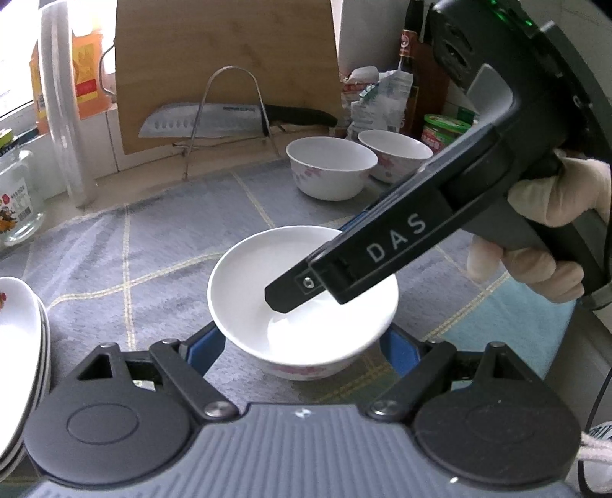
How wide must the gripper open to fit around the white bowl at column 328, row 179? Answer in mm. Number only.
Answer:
87
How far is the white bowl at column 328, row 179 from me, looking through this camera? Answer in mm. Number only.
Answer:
294
